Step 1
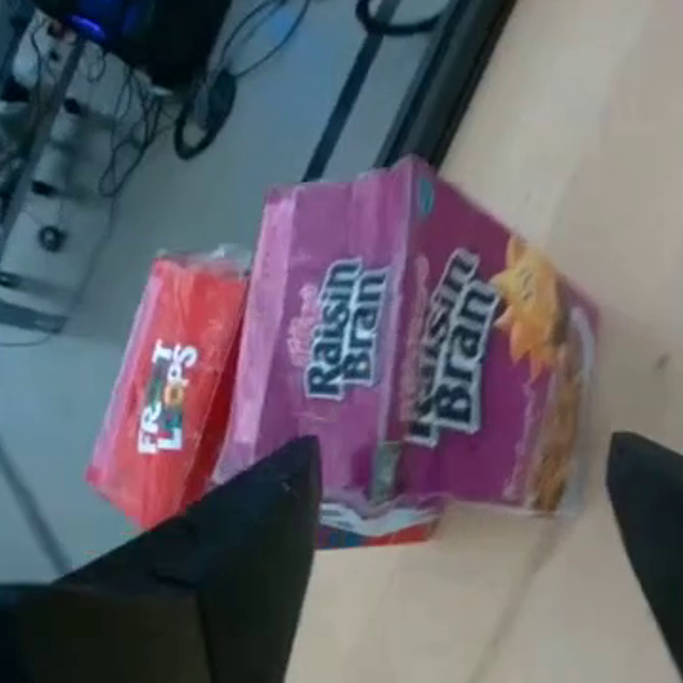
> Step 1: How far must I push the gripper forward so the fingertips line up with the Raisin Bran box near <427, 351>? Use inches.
Approximately 1.2 inches.
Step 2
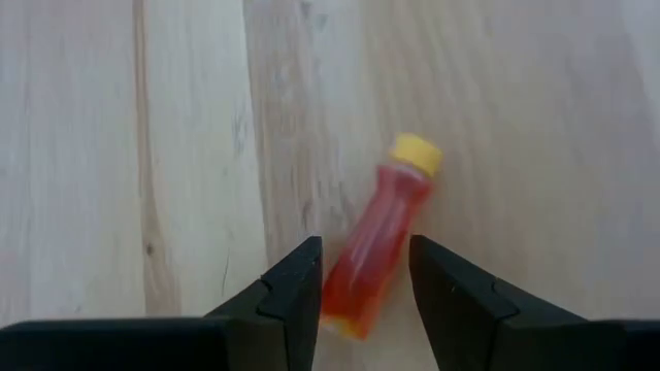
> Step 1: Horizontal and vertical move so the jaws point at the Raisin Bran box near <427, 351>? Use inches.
Left: 0.2 inches, up: 0.3 inches.
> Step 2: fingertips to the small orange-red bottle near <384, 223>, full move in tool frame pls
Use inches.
Right: 0.3 inches, up: 0.3 inches, forward: 0.1 inches.
